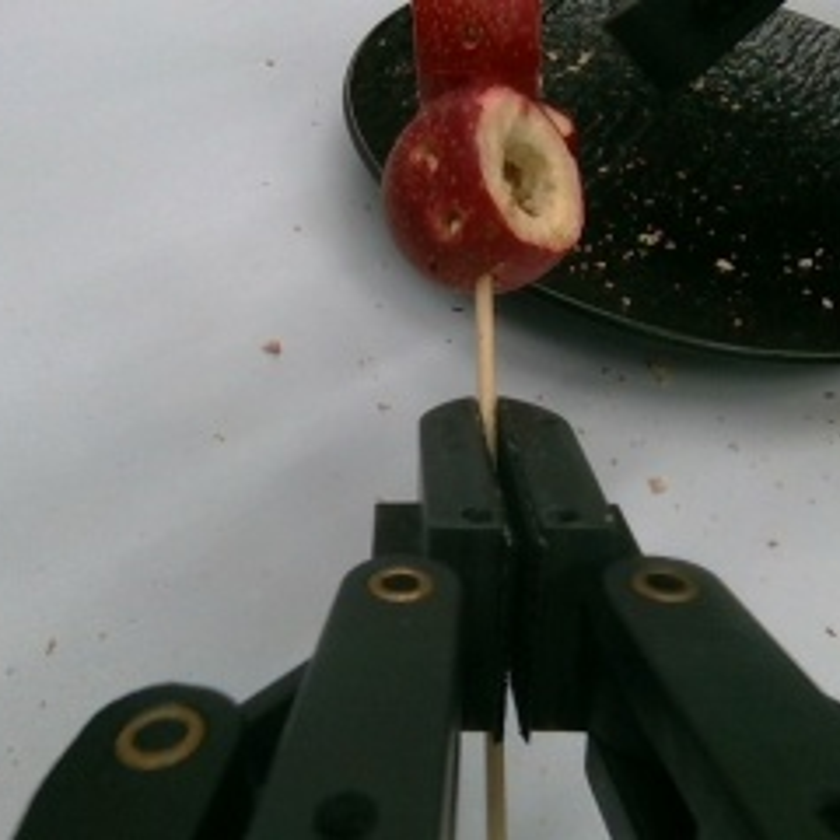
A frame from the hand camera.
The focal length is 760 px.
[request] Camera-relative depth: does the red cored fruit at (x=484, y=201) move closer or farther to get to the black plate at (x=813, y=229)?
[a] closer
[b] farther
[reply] b
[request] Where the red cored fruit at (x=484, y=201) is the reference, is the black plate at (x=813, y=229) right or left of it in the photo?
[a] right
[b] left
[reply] a
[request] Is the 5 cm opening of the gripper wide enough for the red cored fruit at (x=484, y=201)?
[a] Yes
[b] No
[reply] a
